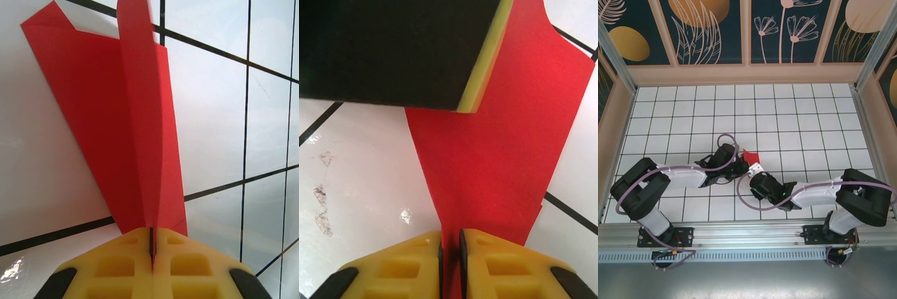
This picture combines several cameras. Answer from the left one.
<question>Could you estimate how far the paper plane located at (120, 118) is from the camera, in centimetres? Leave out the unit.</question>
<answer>12.0</answer>
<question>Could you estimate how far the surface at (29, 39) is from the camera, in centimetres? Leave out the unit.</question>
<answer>9.2</answer>
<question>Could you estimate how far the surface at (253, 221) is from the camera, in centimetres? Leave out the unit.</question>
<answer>23.1</answer>
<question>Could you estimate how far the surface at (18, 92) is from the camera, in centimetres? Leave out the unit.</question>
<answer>9.2</answer>
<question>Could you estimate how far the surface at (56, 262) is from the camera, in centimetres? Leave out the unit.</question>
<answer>10.5</answer>
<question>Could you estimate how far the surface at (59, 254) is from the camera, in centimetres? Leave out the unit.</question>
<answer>10.6</answer>
